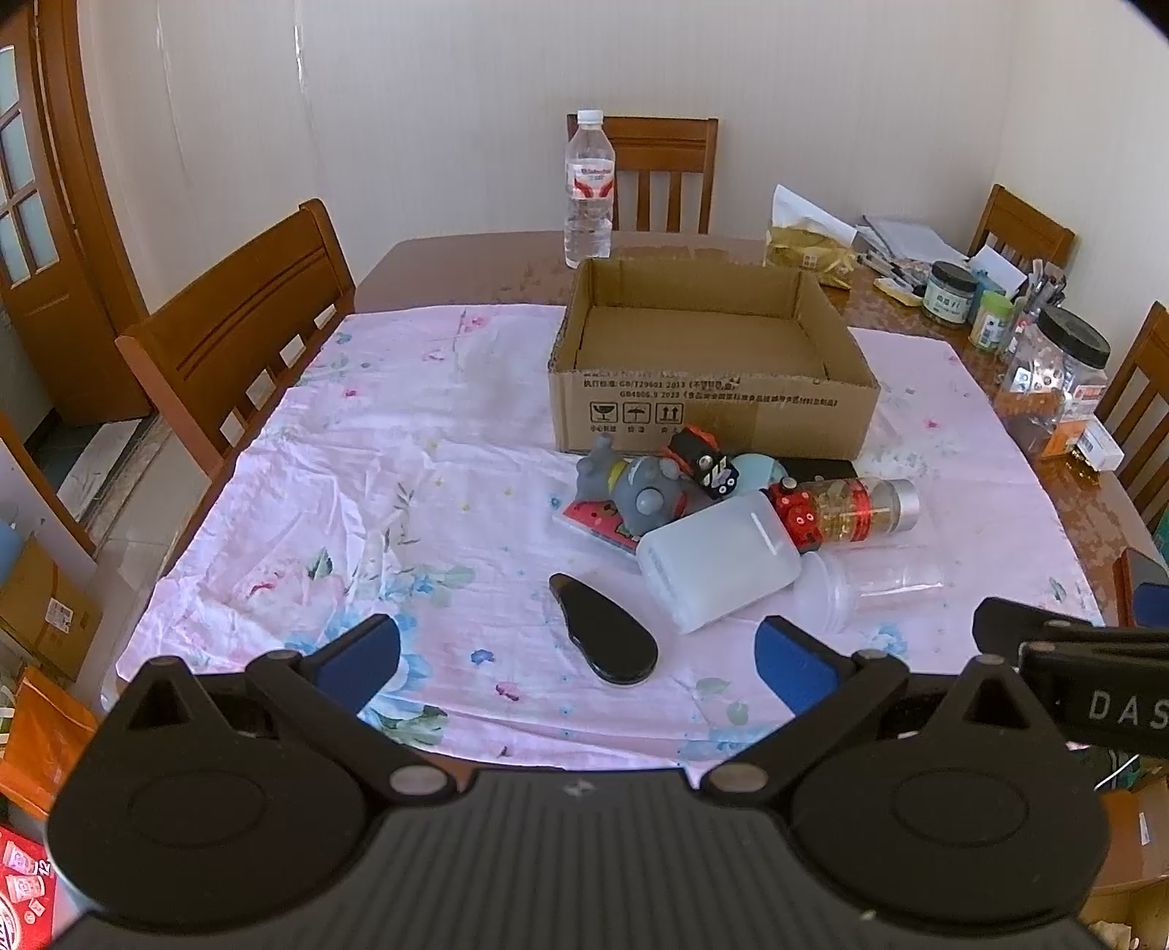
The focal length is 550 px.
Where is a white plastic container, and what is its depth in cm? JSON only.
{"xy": [712, 562], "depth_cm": 29.8}
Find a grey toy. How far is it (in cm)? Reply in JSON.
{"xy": [647, 492], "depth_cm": 33.3}
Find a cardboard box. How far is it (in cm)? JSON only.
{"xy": [740, 351], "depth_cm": 50.9}
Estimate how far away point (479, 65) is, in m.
1.055
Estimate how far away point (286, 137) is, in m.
1.151
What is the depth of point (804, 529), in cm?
31.1
